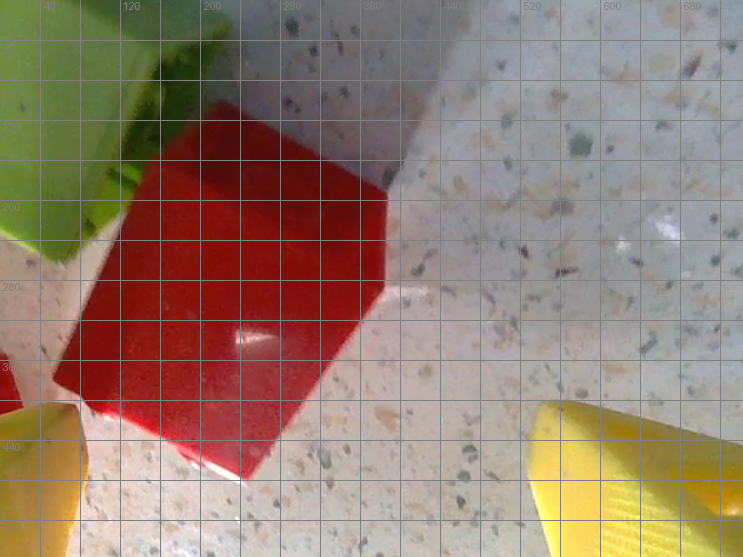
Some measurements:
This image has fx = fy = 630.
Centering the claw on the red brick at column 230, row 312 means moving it 1.0cm to the left and 2.5cm up.
